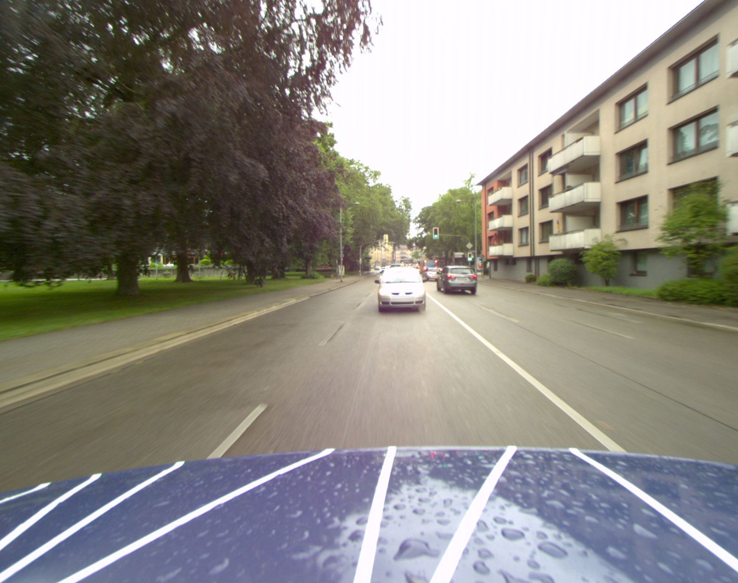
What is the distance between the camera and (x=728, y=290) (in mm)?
11071

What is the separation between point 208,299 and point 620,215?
864 inches

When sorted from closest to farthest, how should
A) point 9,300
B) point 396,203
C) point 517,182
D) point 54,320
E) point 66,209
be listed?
point 66,209 < point 54,320 < point 9,300 < point 517,182 < point 396,203

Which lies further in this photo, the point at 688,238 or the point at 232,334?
the point at 688,238

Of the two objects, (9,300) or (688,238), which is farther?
(9,300)

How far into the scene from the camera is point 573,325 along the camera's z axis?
9.47m

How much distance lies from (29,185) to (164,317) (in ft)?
15.6

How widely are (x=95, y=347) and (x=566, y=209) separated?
25013 millimetres

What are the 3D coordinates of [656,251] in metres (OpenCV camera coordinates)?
(14.24, -1.96, 16.37)

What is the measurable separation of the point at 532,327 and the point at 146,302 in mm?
15562

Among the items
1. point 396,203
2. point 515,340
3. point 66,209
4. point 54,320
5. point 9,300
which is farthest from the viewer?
point 396,203

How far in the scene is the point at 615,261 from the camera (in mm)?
17926

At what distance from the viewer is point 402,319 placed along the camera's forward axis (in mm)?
11495

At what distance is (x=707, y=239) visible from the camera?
11.9m

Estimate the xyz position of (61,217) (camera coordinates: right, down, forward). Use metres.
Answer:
(-7.30, -1.78, 8.94)

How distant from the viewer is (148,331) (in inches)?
375

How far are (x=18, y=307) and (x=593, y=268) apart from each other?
27082 mm

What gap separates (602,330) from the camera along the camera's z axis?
8.76 metres

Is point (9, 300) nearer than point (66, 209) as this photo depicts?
No

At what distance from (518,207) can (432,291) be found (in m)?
16.0

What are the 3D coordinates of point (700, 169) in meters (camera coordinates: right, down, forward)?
(13.67, -5.00, 13.31)

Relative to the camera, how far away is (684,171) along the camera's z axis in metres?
14.0

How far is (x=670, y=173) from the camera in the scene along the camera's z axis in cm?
1478
